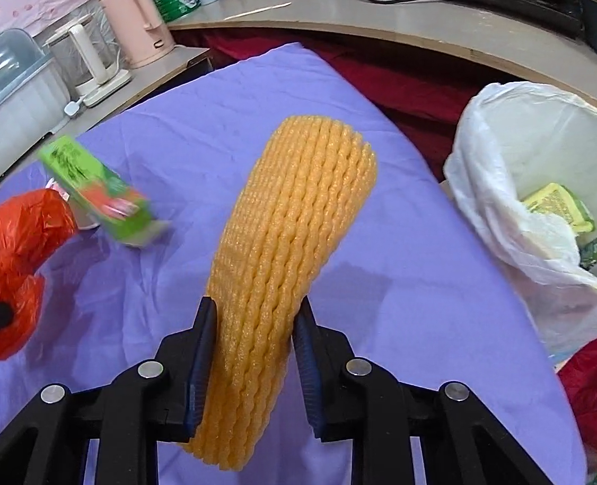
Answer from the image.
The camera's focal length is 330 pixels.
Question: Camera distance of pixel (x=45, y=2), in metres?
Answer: 0.512 metres

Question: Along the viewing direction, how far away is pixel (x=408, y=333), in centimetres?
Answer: 19.3 centimetres

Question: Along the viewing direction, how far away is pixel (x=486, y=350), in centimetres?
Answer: 17.5 centimetres

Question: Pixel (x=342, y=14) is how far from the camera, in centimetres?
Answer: 45.6 centimetres

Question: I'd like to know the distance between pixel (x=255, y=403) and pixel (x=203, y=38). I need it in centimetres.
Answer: 89.0 centimetres

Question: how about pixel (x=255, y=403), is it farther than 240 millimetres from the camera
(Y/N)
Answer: N

